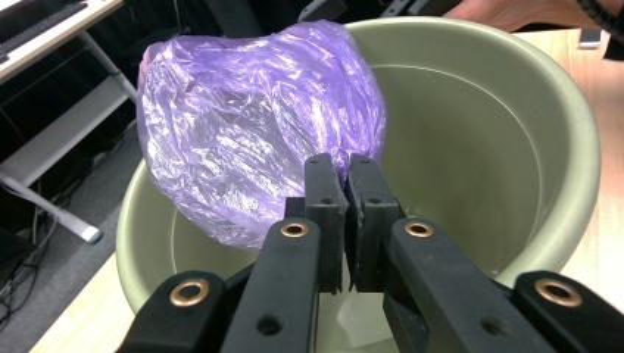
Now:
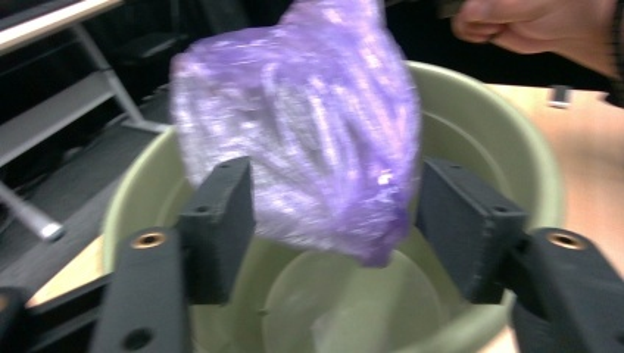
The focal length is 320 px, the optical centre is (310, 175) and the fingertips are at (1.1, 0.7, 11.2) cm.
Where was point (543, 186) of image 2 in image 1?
[576, 133]
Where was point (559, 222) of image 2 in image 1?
[595, 172]
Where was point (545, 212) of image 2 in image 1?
[579, 162]
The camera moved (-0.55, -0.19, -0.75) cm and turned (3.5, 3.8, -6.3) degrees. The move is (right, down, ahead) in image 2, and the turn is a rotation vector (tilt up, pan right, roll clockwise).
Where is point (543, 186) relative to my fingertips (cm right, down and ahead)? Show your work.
Match in image 1: (576, 133)
Lens distortion: small
Without the rotation = (576, 133) rotated by (-3.5, -3.8, 6.3) degrees = (543, 181)
Shift in y = 181 - 186 = -5 px, too small to triangulate
Depth by eye ≈ 12.6 cm
Right of the camera = (x - centre x) * depth / focal length = (543 - 310) * 12.6 / 320 = 9.2 cm
Down from the camera = (y - centre y) * depth / focal length = (186 - 175) * 12.6 / 320 = 0.4 cm
From the fingertips = (right, down, depth) - fingertips = (9.2, 0.4, 12.6) - (1.1, 0.7, 11.2) = (8.1, -0.3, 1.4) cm
Between the fingers? no
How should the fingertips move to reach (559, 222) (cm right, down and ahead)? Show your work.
Match in image 1: (595, 172)
Lens distortion: small
Without the rotation = (595, 172) rotated by (-3.5, -3.8, 6.3) degrees = (558, 220)
Shift in y = 220 - 222 = -2 px, too small to triangulate
Depth by eye ≈ 10.6 cm
Right of the camera ≈ 8.4 cm
Down from the camera ≈ 1.6 cm
From the fingertips = (right, down, depth) - fingertips = (8.4, 1.6, 10.6) - (1.1, 0.7, 11.2) = (7.3, 0.9, -0.6) cm
Between the fingers? no
